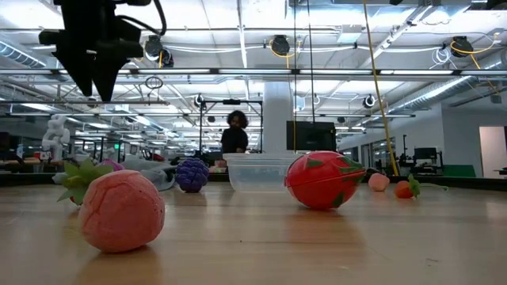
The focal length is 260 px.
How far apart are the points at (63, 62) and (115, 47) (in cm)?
12.9
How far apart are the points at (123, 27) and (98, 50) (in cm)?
9.5
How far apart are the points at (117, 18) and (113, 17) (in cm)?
1.1
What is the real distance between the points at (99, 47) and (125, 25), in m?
0.098
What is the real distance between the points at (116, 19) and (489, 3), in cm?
58.8
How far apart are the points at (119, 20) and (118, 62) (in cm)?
7.8
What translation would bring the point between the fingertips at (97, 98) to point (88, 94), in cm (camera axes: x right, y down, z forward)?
-2.1, -0.9, 1.0
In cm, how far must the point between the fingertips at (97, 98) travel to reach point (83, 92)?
2.7
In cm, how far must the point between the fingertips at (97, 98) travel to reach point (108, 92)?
3.8
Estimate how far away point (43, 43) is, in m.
0.405
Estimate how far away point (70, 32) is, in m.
0.365
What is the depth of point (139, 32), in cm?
43.7
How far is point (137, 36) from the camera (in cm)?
43.7
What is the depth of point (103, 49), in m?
0.336
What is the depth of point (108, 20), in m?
0.394
